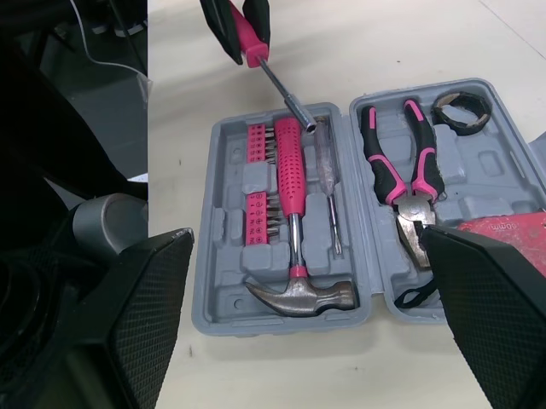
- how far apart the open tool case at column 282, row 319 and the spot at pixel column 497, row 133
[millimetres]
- 236 mm.
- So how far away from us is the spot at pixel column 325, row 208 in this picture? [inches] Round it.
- 10 in.
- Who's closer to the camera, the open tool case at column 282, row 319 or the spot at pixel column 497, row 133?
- The open tool case at column 282, row 319.
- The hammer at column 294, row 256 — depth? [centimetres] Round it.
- 25 cm.
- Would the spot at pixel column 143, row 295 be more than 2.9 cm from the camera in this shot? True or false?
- True.
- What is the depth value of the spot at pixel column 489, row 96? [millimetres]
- 295 mm.
